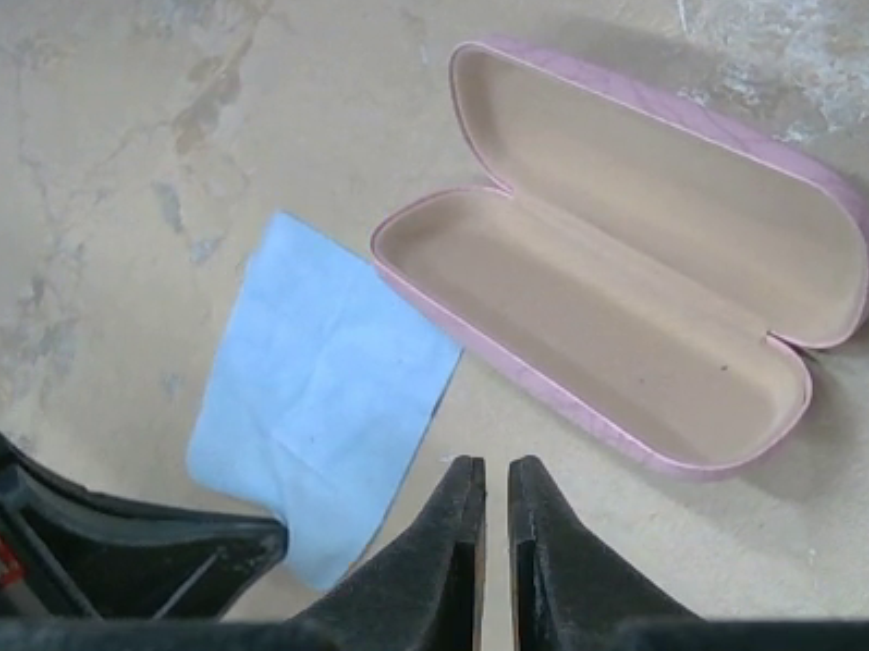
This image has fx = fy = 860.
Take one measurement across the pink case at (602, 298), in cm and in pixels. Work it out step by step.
Physical size: about 9.3 cm
Edge pixels: (550, 403), (699, 105)
Size in the image = sqrt((699 - 550)^2 + (403 - 105)^2) = 333 px
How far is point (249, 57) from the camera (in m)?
0.424
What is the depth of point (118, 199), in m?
0.485
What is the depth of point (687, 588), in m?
0.276
